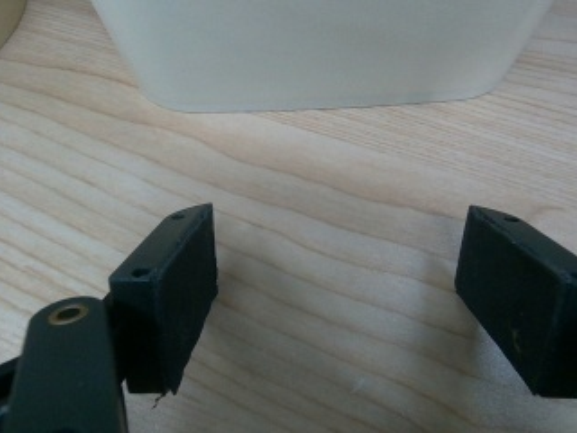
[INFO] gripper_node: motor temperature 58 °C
Question: How far back from the lens is the tub wall seen at (323, 44)? Roughly is fine.
Answer: 0.11 metres

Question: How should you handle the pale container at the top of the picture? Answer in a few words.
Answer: Grip gently and keep it level.

Question: So how far away from us is pixel (417, 44) in this picture? Roughly is fine.
Answer: 0.12 metres

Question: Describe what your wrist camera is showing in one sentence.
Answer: Two black gripper fingers are open above a pale wood-grain surface, with the lower part of a whitish container at the top of the view.

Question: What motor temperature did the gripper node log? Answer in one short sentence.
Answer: The logged motor temperature was 58 °C.

Question: Give me the depth of pixel (264, 181). Roughly is fine.
Answer: 0.12 metres

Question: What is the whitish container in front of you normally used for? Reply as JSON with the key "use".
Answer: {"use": "holding or storing things"}

